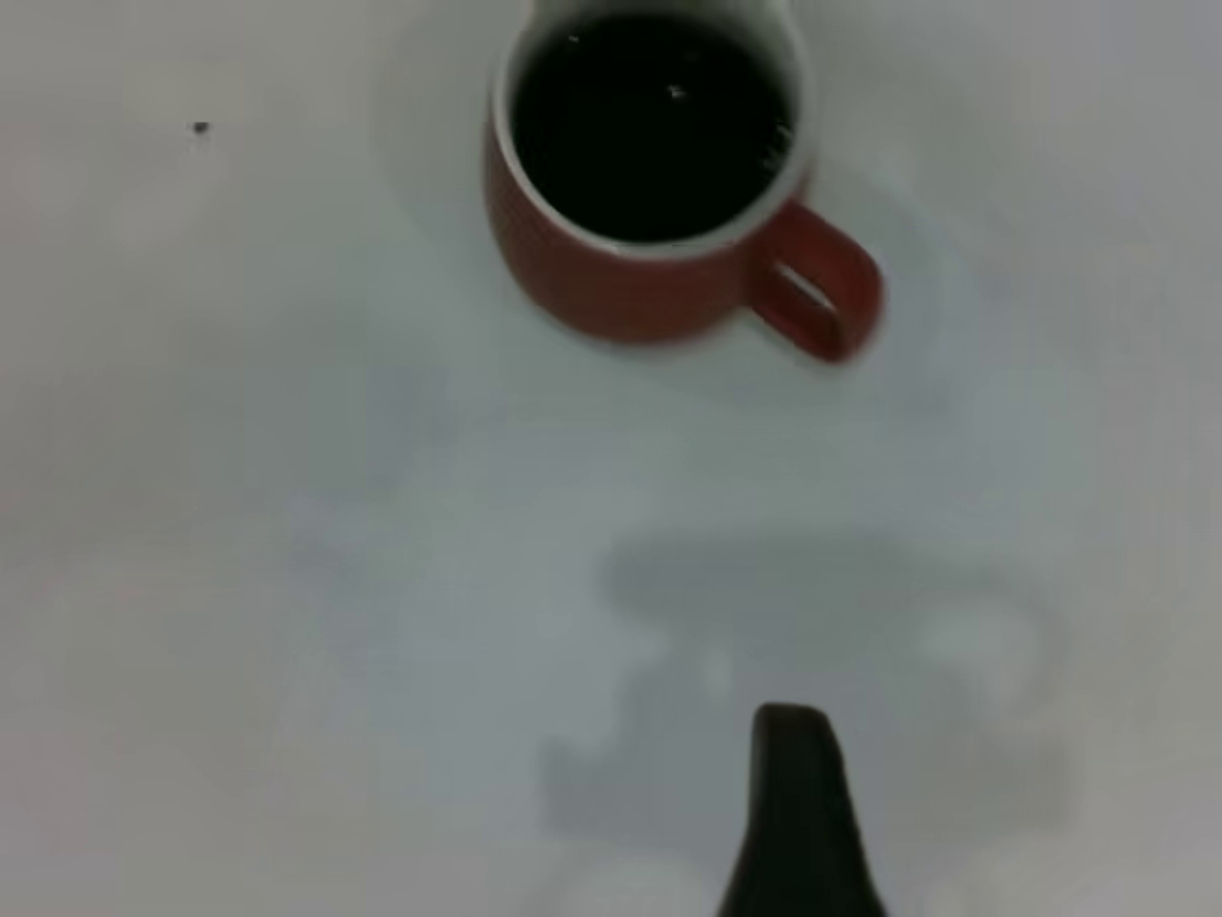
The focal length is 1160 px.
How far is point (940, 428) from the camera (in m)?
0.369
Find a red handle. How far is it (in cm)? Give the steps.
Location: (808, 258)
Edges: (781, 333), (851, 240)
Span in pixels = sqrt((851 - 781)^2 + (333 - 240)^2) = 116 px
Physical span: about 3.6 cm
Depth = focal length * physical span / span in pixels = 1160 * 3.6 / 116 = 36.0 cm
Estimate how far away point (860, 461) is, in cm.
36.7
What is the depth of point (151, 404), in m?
0.363
